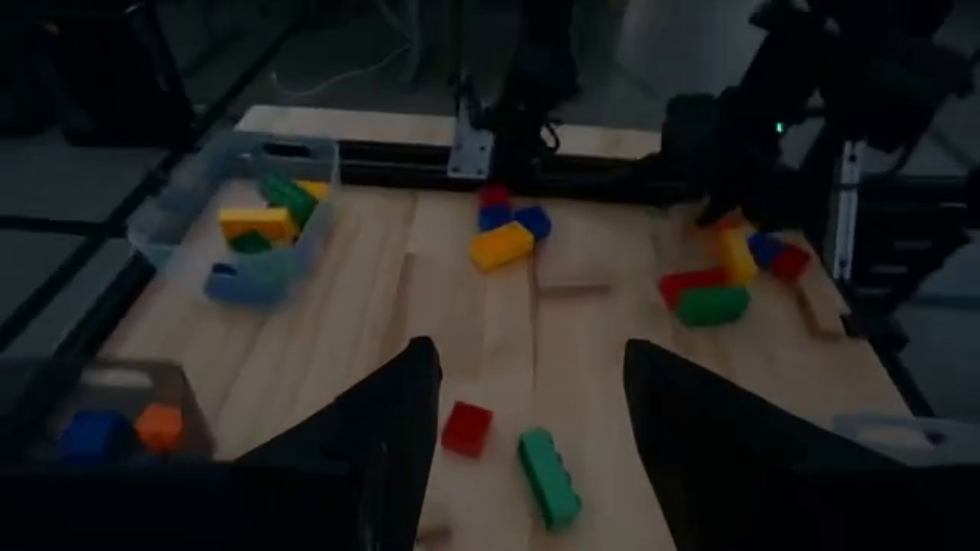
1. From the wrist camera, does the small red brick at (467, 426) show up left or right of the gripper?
left
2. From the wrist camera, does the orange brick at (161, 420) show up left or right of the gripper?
left
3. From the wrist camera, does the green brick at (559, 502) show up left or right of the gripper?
right
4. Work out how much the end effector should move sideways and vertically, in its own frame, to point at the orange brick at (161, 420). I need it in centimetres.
25.0 to the left, 16.1 down
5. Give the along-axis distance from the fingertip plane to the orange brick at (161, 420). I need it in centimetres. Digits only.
20.1
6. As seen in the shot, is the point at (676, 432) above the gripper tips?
no
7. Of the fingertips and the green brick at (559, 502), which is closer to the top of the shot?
the fingertips
